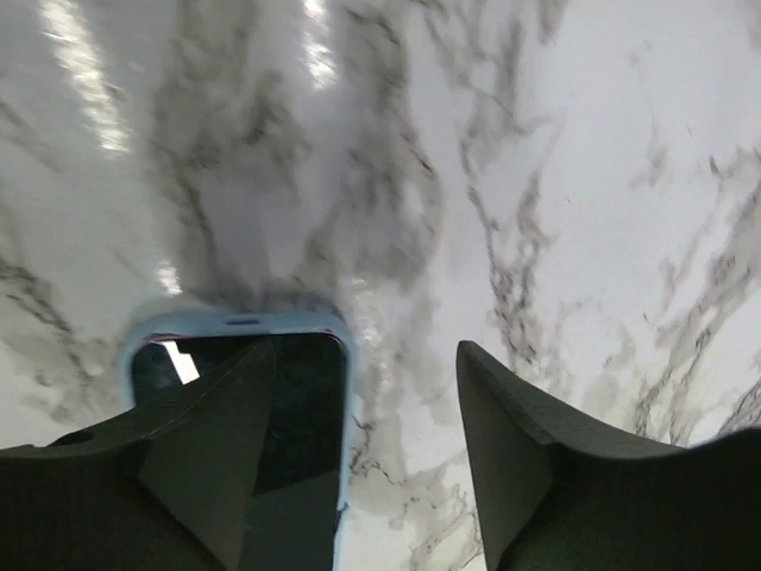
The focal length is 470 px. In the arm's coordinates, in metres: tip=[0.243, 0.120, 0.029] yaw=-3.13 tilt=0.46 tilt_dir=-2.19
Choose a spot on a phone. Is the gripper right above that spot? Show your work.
Phone: pixel (297, 510)
Spot straight below the gripper: (351, 322)
Gap right in the picture: about -0.027 m
Gap up in the picture: about -0.082 m
Picture right, in the arm's axes = (cos(yaw), sin(yaw)) = (cos(-3.13), sin(-3.13)) = (-1.000, -0.012)
Picture up, in the arm's axes = (-sin(yaw), cos(yaw)) = (0.012, -1.000)
Move = gap right * picture right + gap up * picture up = -0.027 * (-1.000, -0.012) + (-0.082) * (0.012, -1.000) = (0.026, 0.082) m
New position = tip + move = (0.243, 0.120) + (0.026, 0.082) = (0.269, 0.202) m
Distance to move = sqrt(0.026^2 + 0.082^2) = 0.086 m
Lined up (within 0.02 m)? 0.086 >= 0.02, so no
